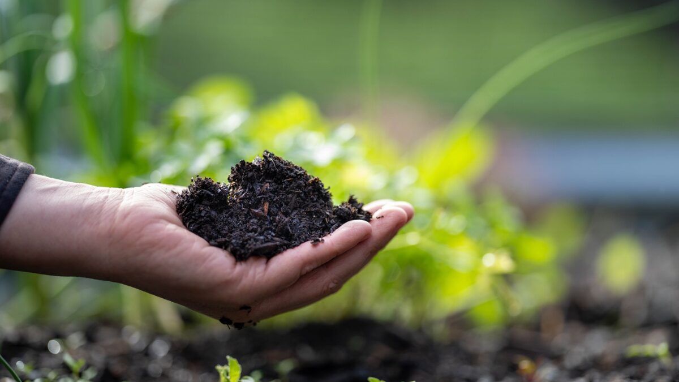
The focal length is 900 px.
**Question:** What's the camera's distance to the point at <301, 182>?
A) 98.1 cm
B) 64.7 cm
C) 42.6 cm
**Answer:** B

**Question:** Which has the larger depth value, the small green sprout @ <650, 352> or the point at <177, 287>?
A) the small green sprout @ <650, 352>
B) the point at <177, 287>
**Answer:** A

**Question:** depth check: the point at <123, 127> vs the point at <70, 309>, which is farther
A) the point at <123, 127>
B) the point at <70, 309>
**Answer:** B

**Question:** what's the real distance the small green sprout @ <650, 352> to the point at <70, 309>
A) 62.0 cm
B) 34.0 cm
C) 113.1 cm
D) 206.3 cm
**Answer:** A

